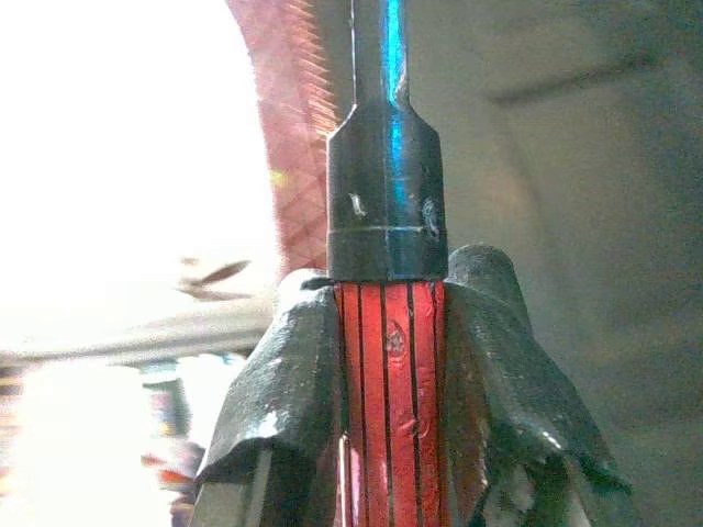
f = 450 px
The depth at the spot at <559, 392> is 63 millimeters.
In this image, the depth of the spot at <370, 483> is roughly 82 millimeters.
In camera coordinates, the spot at <452, 333> has a depth of 79 millimeters.
The spot at <403, 323> is at a depth of 79 millimeters.
From the lens, the spot at <420, 433> is about 79 millimeters away.
The distance from the camera to the spot at <441, 311> is 82 millimeters.
